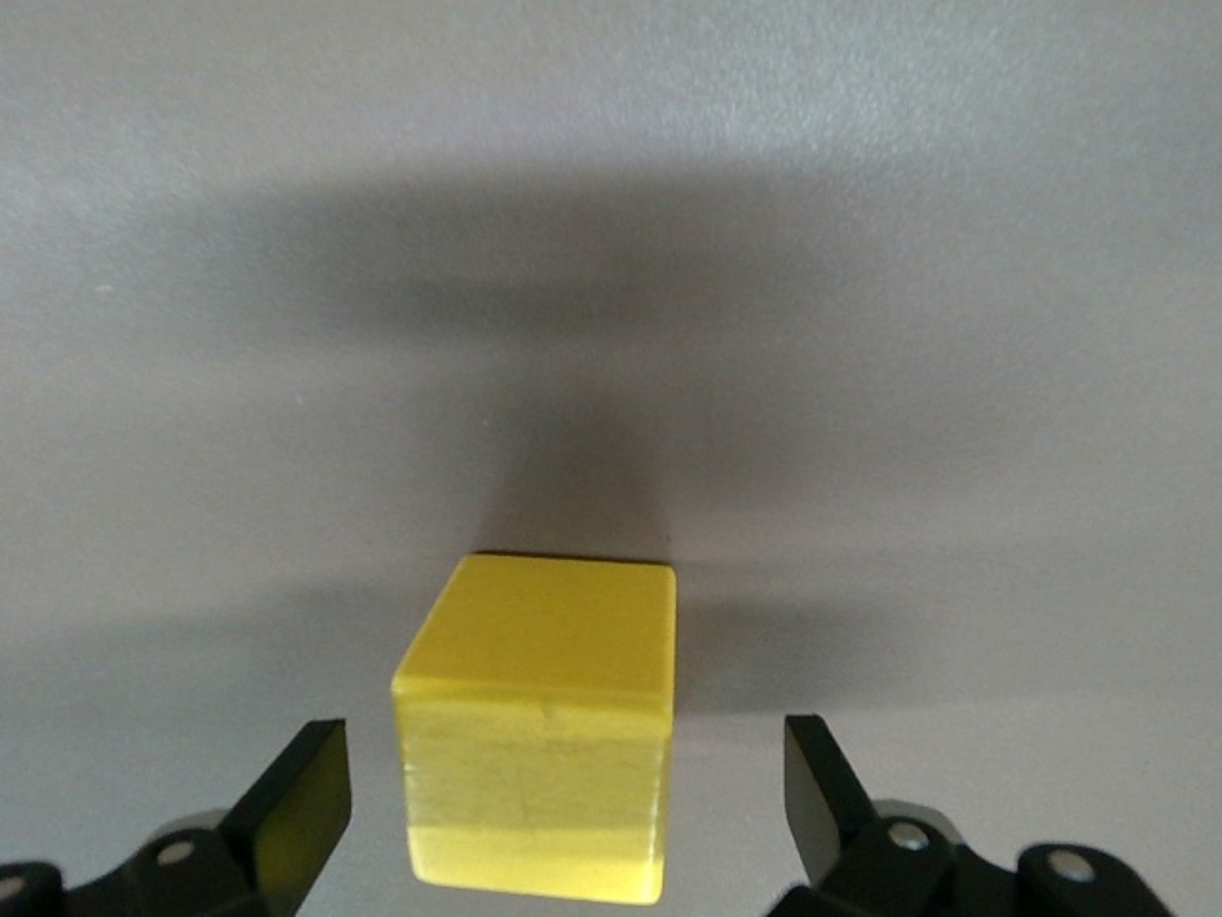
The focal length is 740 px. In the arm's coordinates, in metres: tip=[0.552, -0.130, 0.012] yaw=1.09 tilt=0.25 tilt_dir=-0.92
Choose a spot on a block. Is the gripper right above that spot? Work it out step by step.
Block: at (543, 753)
Where the gripper would land: (567, 730)
Gap right in the picture ≈ -0.001 m
Gap up in the picture ≈ 0.017 m (as if seen from straight overhead; perspective puts the point's pixel below the landing spot)
Picture right, in the arm's axes = (cos(yaw), sin(yaw)) = (cos(1.09), sin(1.09)) = (0.462, 0.887)
Picture up, in the arm's axes = (-sin(yaw), cos(yaw)) = (-0.887, 0.462)
Move = gap right × picture right + gap up × picture up = -0.001 × (0.462, 0.887) + 0.017 × (-0.887, 0.462) = (-0.016, 0.007) m
Goal = tip + move = (0.552, -0.130) + (-0.016, 0.007) = (0.536, -0.123) m
Distance to move = √((-0.016)² + 0.007²) = 0.017 m
Lined up (within 0.02 m)? 0.017 < 0.02, so yes
